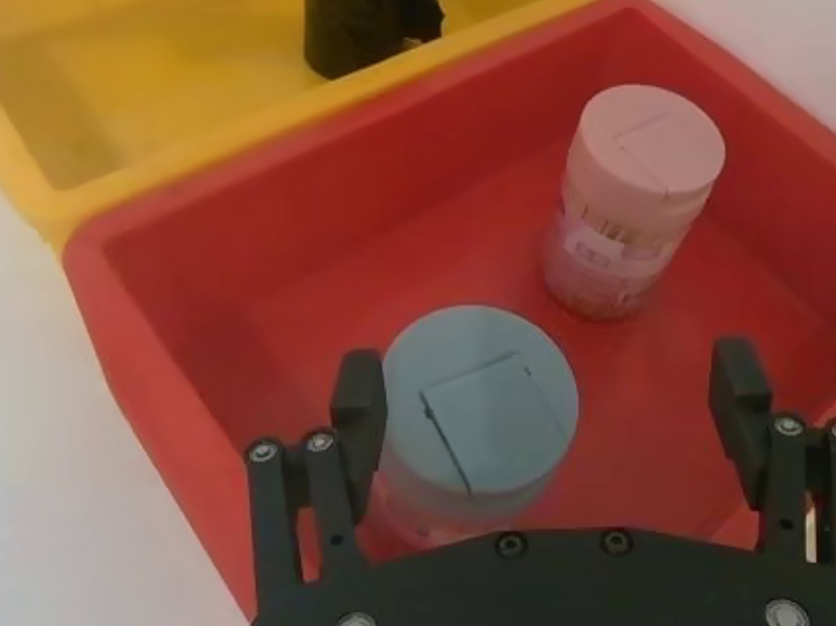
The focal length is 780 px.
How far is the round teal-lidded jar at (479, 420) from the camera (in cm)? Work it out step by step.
Real span ~ 5.1 cm
Opposite edges: (476, 522), (484, 306)
Apparent span = sqrt((484 - 476)**2 + (522 - 306)**2) = 216 px
Distance from the camera = focal length * real span / apparent span = 780 * 5.1 / 216 = 18.4 cm
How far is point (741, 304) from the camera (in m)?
0.314
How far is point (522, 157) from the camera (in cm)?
34.1
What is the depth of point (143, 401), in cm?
18.6
